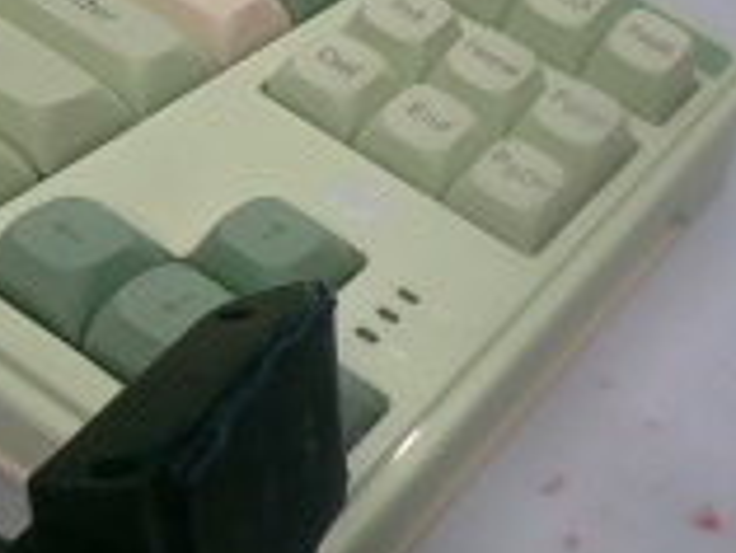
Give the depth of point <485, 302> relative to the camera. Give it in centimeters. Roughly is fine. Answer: 16 centimeters
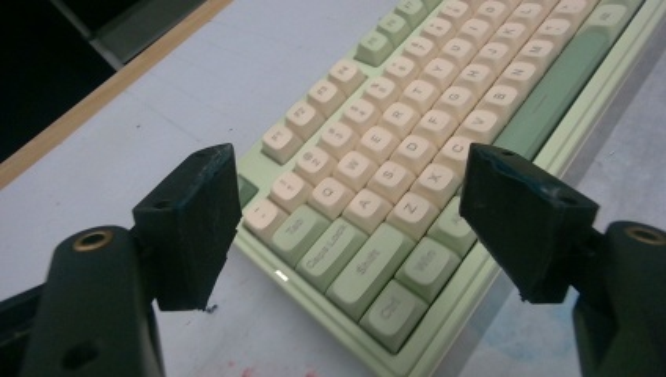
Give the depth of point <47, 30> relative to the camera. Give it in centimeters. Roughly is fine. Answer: 123 centimeters
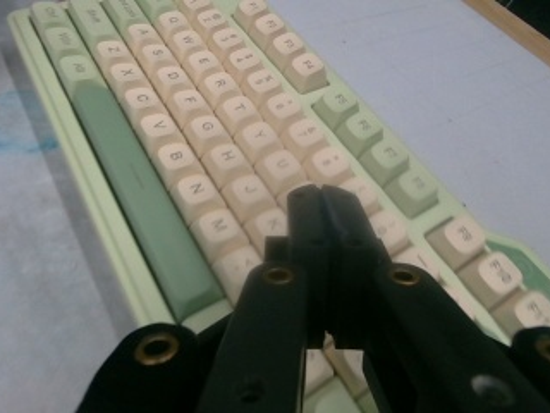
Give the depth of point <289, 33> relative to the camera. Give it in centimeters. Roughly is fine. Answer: 21 centimeters
